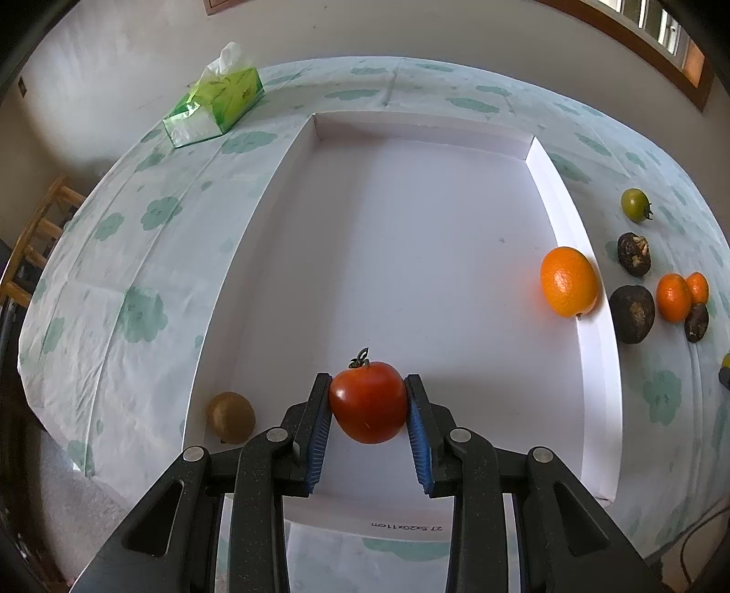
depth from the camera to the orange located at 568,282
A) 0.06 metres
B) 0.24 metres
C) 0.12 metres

C) 0.12 metres

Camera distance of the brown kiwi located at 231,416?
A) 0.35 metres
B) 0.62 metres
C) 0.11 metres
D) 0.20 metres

C) 0.11 metres

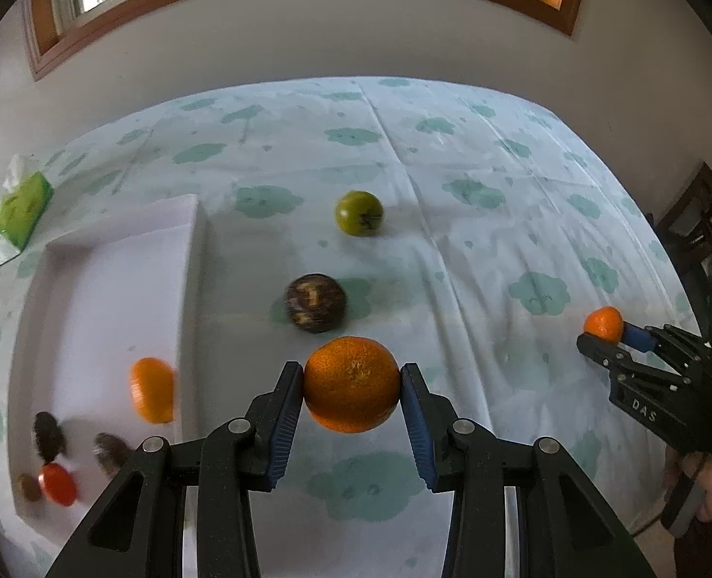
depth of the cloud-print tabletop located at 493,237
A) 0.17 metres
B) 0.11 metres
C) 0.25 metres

C) 0.25 metres

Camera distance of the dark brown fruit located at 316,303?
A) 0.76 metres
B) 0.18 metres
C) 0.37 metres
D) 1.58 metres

B) 0.18 metres

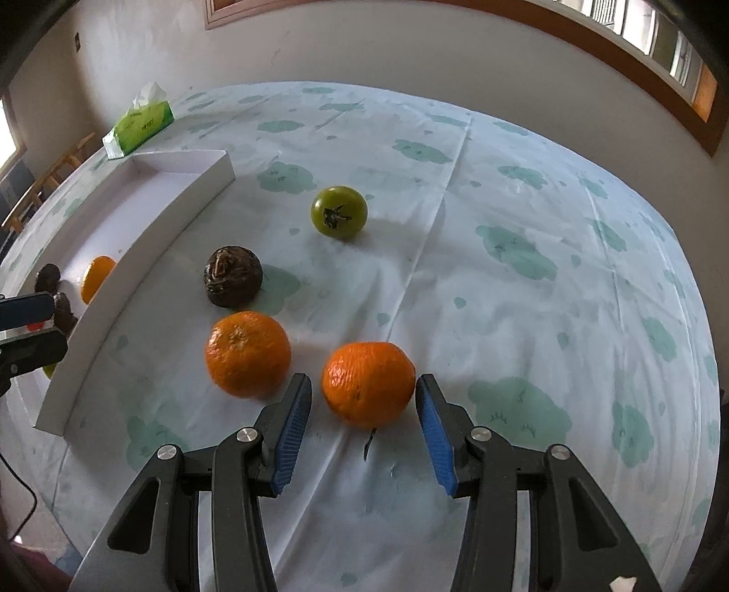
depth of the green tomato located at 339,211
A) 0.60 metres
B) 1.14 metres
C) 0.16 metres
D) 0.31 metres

C) 0.16 metres

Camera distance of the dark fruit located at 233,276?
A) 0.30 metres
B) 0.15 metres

B) 0.15 metres

